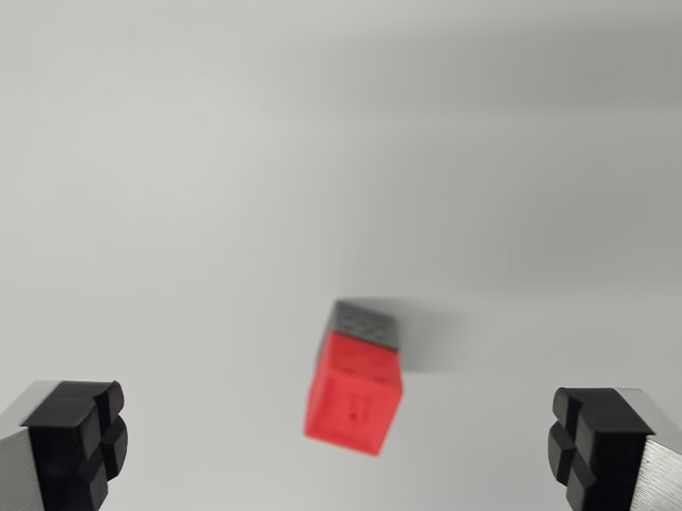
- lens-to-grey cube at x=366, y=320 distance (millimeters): 434
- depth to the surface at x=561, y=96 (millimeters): 395
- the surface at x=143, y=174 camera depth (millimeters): 418
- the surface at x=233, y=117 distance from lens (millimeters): 404
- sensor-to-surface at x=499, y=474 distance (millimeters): 498
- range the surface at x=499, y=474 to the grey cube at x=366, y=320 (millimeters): 203
